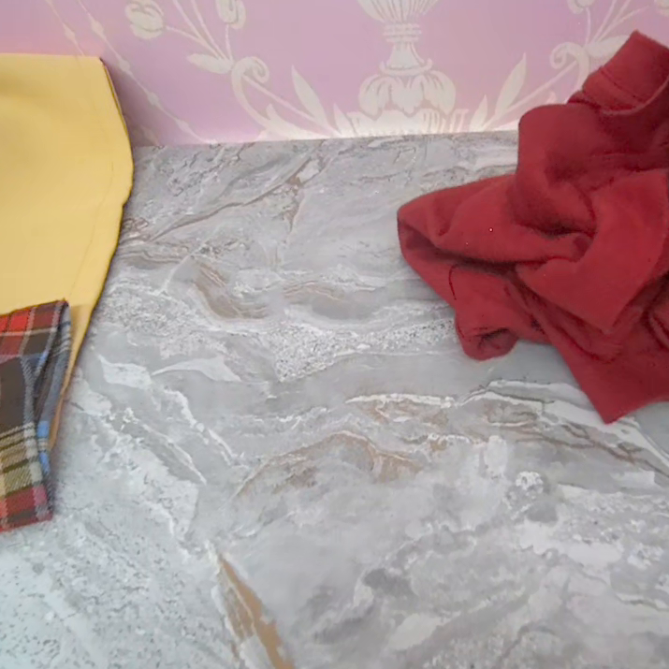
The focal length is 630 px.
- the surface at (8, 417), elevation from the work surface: 15 millimeters
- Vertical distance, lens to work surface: 186 millimeters
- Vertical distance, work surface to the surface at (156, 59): 39 millimeters
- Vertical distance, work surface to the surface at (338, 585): 0 millimeters
